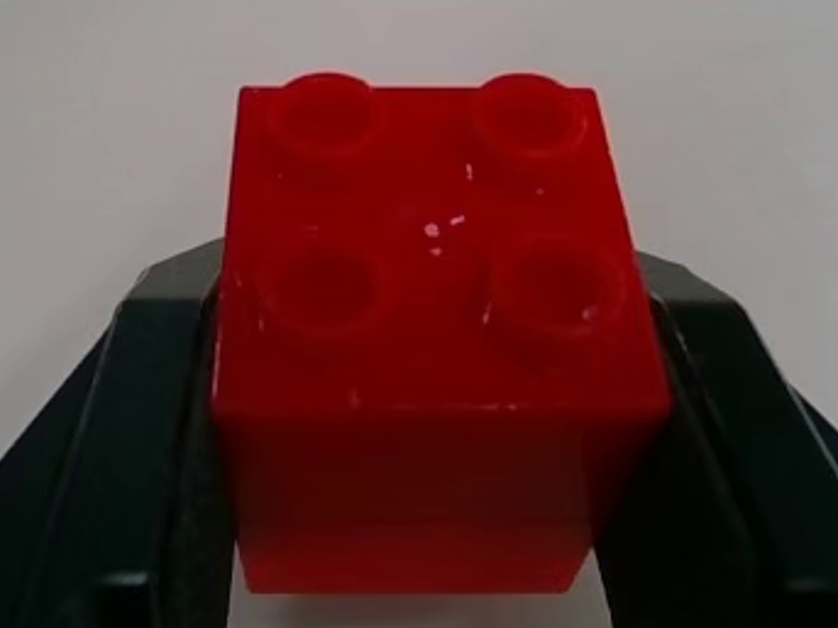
Prompt: need width of the red cube near (431, 328)
In cm, please.
Response: 3.1cm

Prompt: The red cube near (431, 328) — depth in cm?
Response: 6.9cm

